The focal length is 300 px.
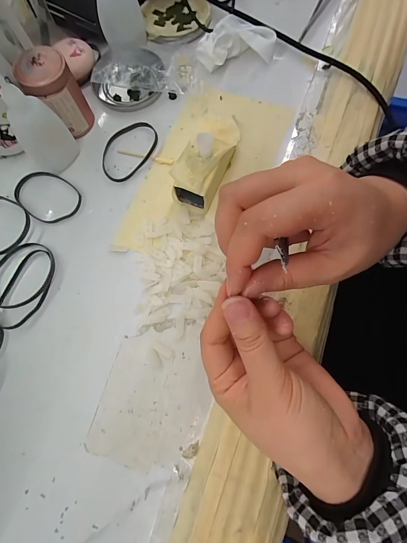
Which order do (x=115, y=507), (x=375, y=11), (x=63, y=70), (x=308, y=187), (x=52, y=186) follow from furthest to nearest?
(x=375, y=11)
(x=52, y=186)
(x=63, y=70)
(x=115, y=507)
(x=308, y=187)

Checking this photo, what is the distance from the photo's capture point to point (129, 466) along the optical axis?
22.5 centimetres

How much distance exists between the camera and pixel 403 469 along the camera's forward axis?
0.160 metres

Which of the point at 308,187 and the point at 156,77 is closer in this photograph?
the point at 308,187

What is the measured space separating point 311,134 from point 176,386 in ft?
0.879

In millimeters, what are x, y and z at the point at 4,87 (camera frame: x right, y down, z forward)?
(-151, -140, 226)

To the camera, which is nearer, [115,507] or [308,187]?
[308,187]

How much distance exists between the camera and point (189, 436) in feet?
0.747

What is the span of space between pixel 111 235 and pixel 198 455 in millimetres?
198

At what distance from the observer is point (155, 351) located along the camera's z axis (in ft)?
0.808

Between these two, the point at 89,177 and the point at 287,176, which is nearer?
the point at 287,176

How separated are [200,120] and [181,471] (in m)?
0.290

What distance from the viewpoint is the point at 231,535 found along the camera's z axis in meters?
0.203

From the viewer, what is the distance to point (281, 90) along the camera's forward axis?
313 millimetres

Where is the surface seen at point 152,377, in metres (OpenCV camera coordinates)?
(-0.042, 0.086, 0.241)

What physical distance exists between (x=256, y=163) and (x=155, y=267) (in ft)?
0.467

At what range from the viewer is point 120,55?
12.74 inches

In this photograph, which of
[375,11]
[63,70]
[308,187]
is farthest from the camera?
[375,11]

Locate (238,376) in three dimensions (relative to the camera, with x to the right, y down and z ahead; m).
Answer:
(0.023, 0.066, 0.189)

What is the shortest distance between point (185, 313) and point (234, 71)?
0.267 meters

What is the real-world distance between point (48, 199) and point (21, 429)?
0.202 m

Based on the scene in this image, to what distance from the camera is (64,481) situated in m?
0.223

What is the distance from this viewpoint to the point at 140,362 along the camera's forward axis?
244 millimetres
